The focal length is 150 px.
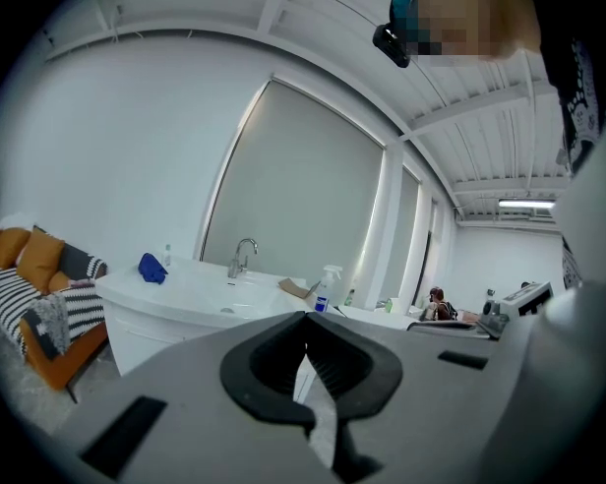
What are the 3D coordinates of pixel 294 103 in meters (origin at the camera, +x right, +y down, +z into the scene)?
(-0.081, -1.318, 1.106)

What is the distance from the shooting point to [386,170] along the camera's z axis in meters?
1.582

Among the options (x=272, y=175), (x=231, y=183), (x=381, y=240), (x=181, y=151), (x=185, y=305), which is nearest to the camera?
(x=185, y=305)

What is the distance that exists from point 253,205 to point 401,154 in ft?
6.347

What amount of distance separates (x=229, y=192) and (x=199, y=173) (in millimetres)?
265

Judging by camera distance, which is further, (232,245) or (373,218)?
(373,218)

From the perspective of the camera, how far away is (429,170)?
1.885 metres

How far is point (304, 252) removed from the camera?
1291 mm

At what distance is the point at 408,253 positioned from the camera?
2020mm

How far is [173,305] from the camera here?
1.337 feet

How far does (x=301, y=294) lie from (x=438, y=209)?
10.594 ft

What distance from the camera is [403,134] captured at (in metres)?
1.454

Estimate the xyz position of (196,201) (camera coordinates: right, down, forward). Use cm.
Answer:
(-64.3, -24.6, 76.7)

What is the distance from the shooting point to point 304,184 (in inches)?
48.37

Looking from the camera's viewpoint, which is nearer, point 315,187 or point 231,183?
point 231,183

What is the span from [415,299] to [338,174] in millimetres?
2721

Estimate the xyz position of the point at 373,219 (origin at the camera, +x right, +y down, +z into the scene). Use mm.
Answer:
(811, -256, 1608)

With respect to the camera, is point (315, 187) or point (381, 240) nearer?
point (315, 187)

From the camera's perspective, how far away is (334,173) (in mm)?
1347

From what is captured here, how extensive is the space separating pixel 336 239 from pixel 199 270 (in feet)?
3.832

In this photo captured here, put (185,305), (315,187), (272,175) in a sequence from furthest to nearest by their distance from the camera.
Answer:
(315,187), (272,175), (185,305)

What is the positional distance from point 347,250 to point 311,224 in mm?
505

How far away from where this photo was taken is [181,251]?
2.471ft
